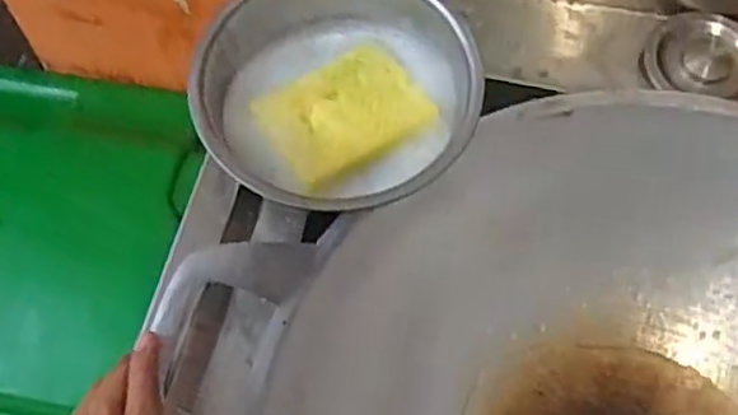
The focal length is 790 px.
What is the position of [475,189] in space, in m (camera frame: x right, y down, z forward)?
(0.077, -0.013, 0.570)

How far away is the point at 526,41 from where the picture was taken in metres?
0.603

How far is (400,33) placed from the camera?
54.2cm

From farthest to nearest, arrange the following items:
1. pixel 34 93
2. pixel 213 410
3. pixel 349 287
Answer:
pixel 34 93 > pixel 349 287 > pixel 213 410

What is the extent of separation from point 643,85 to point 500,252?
16.1 cm

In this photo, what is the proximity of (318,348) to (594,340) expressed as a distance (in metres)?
0.234

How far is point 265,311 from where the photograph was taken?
495 mm

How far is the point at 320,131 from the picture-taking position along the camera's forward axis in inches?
19.77

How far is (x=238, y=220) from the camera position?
51.9 cm

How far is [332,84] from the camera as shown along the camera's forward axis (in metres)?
0.520

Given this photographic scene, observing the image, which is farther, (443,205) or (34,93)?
(34,93)

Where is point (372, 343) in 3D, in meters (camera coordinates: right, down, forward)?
(0.002, 0.094, 0.545)

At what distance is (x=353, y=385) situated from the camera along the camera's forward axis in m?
0.535

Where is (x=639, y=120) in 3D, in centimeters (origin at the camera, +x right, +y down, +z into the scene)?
(19.6, -6.3, 57.0)

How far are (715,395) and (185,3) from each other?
58.3 cm

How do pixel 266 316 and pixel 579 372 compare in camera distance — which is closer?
pixel 266 316

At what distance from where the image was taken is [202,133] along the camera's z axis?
480 mm

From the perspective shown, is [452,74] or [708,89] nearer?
[452,74]

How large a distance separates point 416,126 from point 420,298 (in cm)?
13.3

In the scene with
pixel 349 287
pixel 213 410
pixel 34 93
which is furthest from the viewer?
pixel 34 93

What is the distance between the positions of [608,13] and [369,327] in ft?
0.979

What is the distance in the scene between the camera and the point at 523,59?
593 mm

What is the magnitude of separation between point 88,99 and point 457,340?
1.682ft
